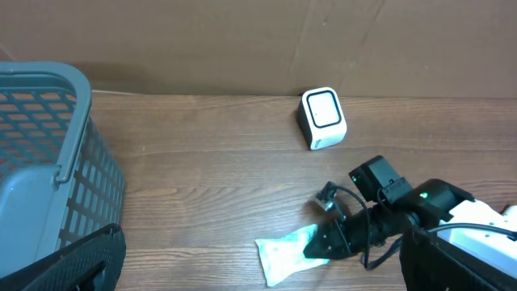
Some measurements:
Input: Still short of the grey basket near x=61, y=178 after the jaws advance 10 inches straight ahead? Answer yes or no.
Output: No.
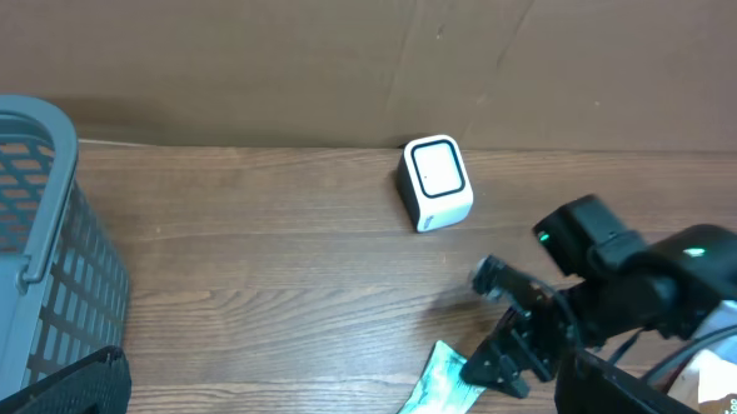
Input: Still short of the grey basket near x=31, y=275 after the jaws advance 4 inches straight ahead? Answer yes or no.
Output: Yes.
